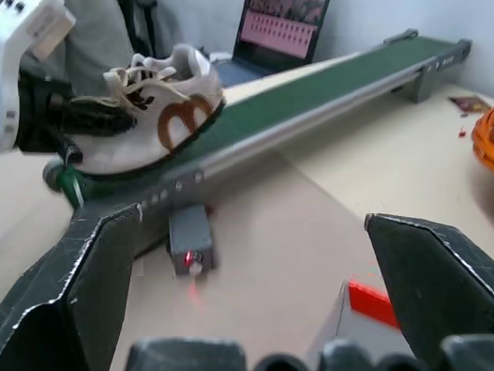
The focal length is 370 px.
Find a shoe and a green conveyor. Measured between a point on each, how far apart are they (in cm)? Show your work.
Shoe: at (172, 97), depth ≈ 32.7 cm
Green conveyor: at (247, 118), depth ≈ 44.3 cm
Difference in the image plane ≈ 7.2 cm
Depth difference = 44.3 - 32.7 = 11.6 cm
Distance = √(difference in the image plane² + depth difference²) = √(7.2² + 11.6²) = 13.7 cm
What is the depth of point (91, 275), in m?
0.07
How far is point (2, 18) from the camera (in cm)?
24.7
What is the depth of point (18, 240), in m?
0.39
